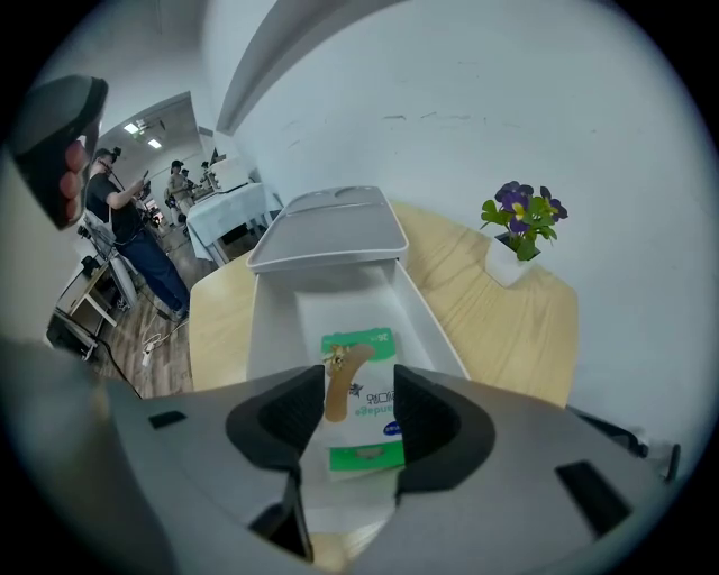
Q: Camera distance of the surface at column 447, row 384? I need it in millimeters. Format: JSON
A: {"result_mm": 66}
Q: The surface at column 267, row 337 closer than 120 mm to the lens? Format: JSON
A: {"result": false}
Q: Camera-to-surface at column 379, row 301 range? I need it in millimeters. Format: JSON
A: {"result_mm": 215}
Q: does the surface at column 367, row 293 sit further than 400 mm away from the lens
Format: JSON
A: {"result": false}
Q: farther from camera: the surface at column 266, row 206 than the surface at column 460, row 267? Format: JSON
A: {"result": true}
